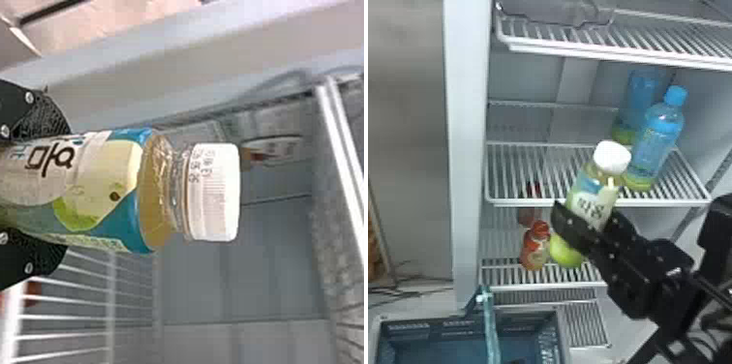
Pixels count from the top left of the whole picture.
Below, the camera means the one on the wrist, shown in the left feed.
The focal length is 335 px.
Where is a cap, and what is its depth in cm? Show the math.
Pixel: (214, 192)
Opposite edges: (211, 143), (211, 240)
Size in the image = 240 − 143 = 97 px
Real size ≈ 3.9 cm
Distance from the camera = focal length × real size ÷ size in the image = 335 × 3.9 ÷ 97 = 13.5 cm
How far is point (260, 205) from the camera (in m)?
0.585
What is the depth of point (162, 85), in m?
0.294
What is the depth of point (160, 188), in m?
0.136
